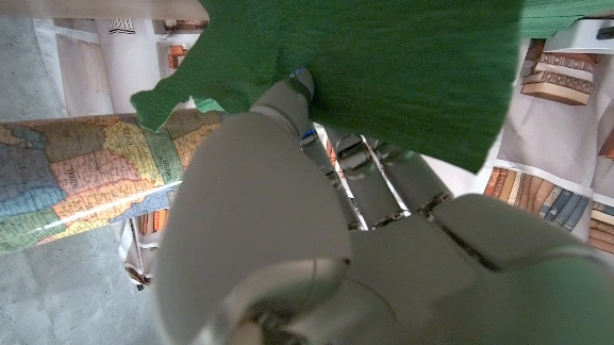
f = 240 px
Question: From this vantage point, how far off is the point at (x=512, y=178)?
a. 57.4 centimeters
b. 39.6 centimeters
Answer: a.

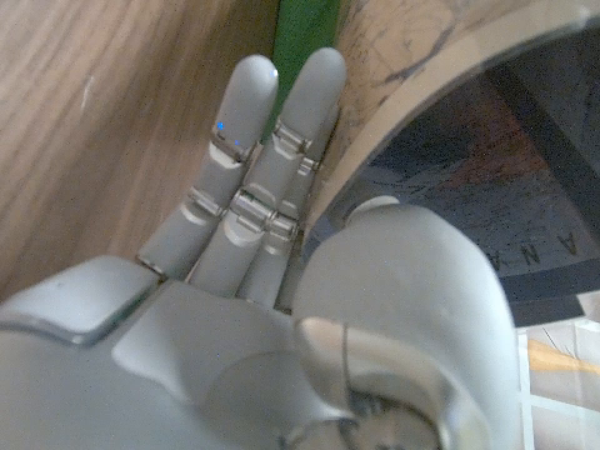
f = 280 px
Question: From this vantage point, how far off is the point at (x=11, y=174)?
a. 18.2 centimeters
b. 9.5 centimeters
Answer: b.

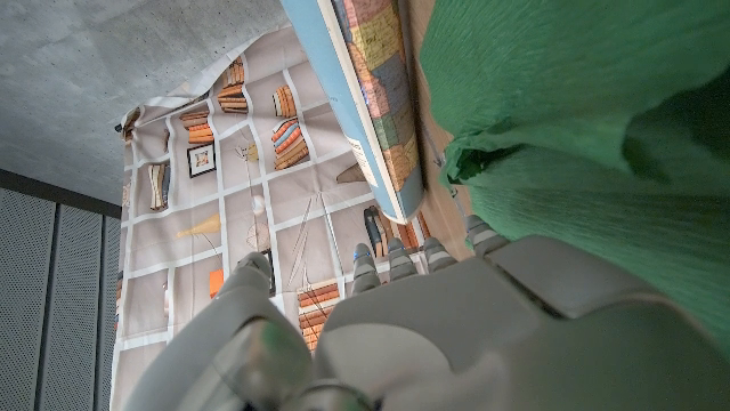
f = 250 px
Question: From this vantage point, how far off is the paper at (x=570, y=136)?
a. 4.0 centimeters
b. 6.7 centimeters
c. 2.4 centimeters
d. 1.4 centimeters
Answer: b.

